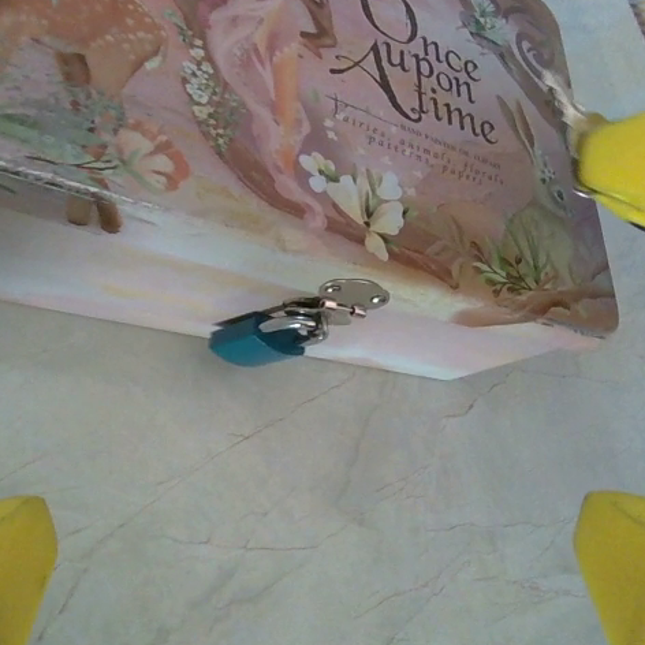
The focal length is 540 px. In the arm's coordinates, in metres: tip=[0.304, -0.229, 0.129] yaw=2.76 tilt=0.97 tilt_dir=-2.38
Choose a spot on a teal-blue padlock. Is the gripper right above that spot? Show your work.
Teal-blue padlock: at (258, 339)
Spot straight below the gripper: (142, 533)
Offset right in the image ≈ 0.019 m
Offset up in the image ≈ 0.058 m
Image right, in the arm's axes = (cos(yaw), sin(yaw)) = (cos(2.76), sin(2.76)) = (-0.928, 0.372)
Image up, in the arm's axes = (-sin(yaw), cos(yaw)) = (-0.372, -0.928)
Move = offset right · image right + offset up · image up = 0.019 · (-0.928, 0.372) + 0.058 · (-0.372, -0.928) = (-0.039, -0.047) m
New position = tip + move = (0.304, -0.229) + (-0.039, -0.047) = (0.265, -0.276) m
Distance to move = √((-0.039)² + (-0.047)²) = 0.061 m
Lined up (within 0.02 m)? 0.061 ≥ 0.02, so no
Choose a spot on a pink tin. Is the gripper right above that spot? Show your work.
Pink tin: at (290, 114)
Spot straight below the gripper: (142, 533)
Offset right in the image ≈ 0.005 m
Offset up in the image ≈ 0.110 m
Image right, in the arm's axes = (cos(yaw), sin(yaw)) = (cos(2.76), sin(2.76)) = (-0.928, 0.372)
Image up, in the arm's axes = (-sin(yaw), cos(yaw)) = (-0.372, -0.928)
Move = offset right · image right + offset up · image up = 0.005 · (-0.928, 0.372) + 0.110 · (-0.372, -0.928) = (-0.046, -0.100) m
New position = tip + move = (0.304, -0.229) + (-0.046, -0.100) = (0.258, -0.329) m
Distance to move = √((-0.046)² + (-0.100)²) = 0.110 m
Lined up (within 0.02 m)? 0.110 ≥ 0.02, so no
